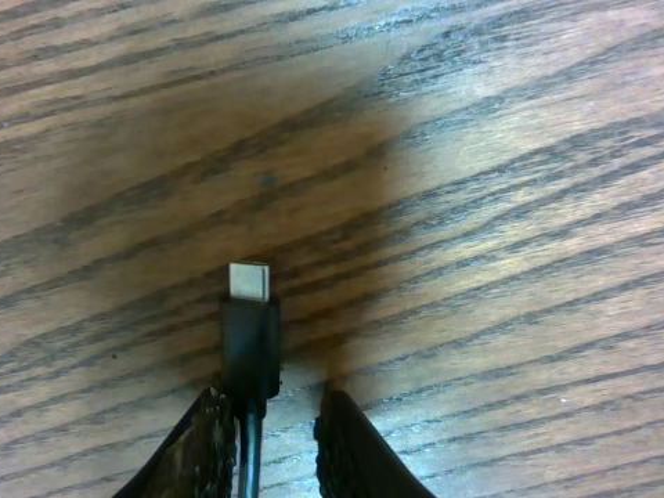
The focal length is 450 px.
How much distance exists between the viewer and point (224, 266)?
88mm

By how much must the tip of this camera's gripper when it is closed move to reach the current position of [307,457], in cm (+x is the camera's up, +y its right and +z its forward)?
(-1.2, 0.5, 0.6)

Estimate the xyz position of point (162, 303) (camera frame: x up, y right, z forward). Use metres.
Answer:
(-0.011, -0.035, 0.089)

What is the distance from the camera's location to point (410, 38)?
80mm

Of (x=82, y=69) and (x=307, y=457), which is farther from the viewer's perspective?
(x=307, y=457)

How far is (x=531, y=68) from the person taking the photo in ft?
0.271

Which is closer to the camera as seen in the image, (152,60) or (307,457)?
(152,60)

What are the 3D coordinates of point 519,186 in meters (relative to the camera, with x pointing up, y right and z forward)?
(0.012, 0.035, 0.088)

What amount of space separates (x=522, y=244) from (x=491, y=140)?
0.021 m

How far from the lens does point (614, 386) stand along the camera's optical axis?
0.100m

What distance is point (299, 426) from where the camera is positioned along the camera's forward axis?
0.099 meters

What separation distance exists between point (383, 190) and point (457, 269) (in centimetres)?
2.2

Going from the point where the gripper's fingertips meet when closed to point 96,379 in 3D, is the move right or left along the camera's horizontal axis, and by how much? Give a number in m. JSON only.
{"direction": "left", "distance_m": 0.041}

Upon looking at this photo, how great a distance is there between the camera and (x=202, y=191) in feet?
0.277

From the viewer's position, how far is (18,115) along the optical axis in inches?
3.10

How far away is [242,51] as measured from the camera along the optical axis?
0.079 meters

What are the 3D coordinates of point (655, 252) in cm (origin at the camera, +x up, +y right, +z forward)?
(-0.1, 6.2, 9.3)

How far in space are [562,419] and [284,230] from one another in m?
0.073

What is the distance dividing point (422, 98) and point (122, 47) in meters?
0.055

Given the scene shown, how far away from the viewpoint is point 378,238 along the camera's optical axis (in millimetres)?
89

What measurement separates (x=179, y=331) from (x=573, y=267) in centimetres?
8.0

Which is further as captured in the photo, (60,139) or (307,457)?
(307,457)

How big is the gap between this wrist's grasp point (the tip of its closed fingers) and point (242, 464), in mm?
15

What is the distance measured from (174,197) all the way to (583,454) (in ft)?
0.339
